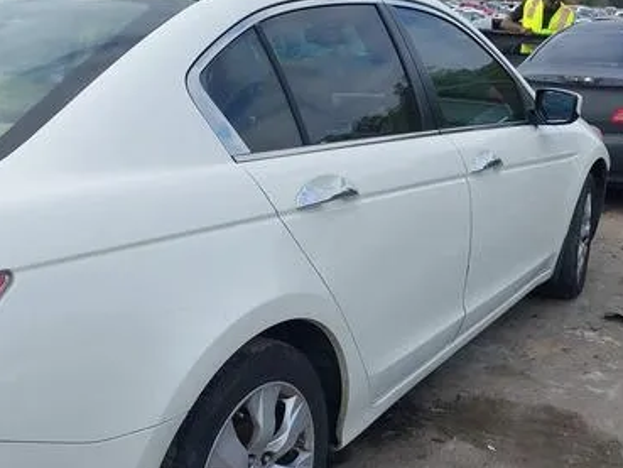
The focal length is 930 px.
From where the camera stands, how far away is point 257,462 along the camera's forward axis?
245 centimetres

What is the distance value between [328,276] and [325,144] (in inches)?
16.4

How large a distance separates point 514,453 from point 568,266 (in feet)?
5.97

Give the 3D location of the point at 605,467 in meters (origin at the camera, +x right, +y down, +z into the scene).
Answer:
(1.09, 0.86, 3.40)

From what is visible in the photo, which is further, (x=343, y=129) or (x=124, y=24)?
(x=343, y=129)

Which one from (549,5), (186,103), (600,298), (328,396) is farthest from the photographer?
(549,5)

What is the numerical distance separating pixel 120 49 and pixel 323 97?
2.44 ft

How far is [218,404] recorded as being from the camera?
7.18ft

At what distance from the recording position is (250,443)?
2411 millimetres

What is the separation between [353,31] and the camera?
3148 mm

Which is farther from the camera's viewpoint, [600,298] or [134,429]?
[600,298]

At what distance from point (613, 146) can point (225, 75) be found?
217 inches

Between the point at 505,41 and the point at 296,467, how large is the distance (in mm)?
8199

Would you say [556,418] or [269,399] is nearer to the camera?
[269,399]

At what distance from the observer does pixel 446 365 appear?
14.1 ft

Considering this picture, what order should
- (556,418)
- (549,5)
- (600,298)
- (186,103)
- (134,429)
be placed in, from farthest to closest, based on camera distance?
(549,5)
(600,298)
(556,418)
(186,103)
(134,429)

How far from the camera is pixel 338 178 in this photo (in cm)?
269

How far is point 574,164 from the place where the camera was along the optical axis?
15.4 ft

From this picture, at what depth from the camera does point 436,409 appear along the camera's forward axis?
3.85 meters

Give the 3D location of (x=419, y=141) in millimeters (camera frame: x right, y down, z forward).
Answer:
(371, -317, 3219)

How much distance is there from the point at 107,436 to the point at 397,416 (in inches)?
82.2

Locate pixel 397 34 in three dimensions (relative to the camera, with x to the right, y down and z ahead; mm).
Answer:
(306, -706, 3360)

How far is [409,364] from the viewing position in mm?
3189
